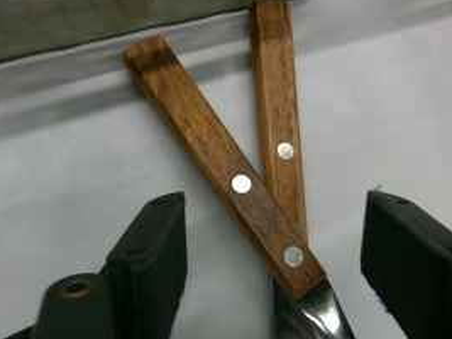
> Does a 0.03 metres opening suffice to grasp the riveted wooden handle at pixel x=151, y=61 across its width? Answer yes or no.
Yes
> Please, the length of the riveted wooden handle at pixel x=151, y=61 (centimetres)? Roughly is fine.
10 centimetres
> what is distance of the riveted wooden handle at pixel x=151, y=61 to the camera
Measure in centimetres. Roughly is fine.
12 centimetres
